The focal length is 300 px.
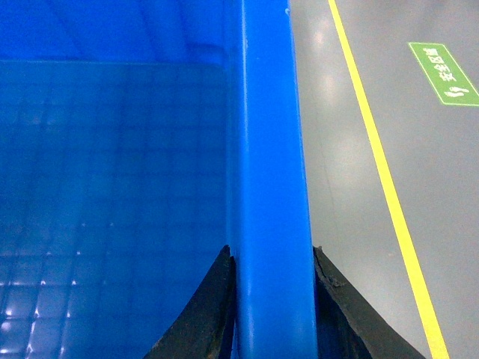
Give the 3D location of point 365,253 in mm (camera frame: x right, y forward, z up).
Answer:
(463, 1154, -265)

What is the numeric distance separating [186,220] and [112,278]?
0.066m

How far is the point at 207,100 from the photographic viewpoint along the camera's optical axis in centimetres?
26.0

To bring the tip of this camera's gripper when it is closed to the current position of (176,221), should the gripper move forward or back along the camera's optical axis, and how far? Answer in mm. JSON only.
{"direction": "forward", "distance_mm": 125}

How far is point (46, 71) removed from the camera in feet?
0.855

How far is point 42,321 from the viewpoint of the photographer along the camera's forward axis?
0.202m

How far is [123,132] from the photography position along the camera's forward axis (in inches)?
9.82

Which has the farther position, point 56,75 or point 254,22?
point 56,75

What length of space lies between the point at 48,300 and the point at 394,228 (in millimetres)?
1132

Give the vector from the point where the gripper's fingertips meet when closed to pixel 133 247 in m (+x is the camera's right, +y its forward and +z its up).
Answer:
(-0.091, 0.118, -0.023)

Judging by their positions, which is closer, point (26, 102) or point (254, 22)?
point (254, 22)

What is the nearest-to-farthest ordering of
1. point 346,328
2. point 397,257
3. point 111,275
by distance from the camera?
point 346,328 → point 111,275 → point 397,257

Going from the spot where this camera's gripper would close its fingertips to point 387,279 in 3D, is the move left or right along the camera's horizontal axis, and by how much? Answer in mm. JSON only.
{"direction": "right", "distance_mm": 526}

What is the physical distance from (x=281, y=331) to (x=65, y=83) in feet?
0.919

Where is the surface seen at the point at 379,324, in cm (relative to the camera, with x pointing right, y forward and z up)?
(3.0, 6.6, -3.1)

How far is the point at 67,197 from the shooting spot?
0.755 feet

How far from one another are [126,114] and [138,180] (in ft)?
0.200

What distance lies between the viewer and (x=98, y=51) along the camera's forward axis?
0.831 feet

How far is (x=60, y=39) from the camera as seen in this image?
240 mm

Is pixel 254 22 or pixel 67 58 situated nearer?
pixel 254 22

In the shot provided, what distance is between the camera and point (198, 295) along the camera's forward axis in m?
0.069

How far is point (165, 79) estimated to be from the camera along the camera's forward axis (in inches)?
10.39

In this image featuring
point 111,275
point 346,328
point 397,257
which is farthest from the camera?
point 397,257

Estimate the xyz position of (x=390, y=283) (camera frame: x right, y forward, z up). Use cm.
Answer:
(54.7, 111.6, -36.9)

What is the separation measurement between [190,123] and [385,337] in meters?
0.222

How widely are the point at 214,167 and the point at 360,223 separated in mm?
853

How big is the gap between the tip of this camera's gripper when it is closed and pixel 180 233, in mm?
135
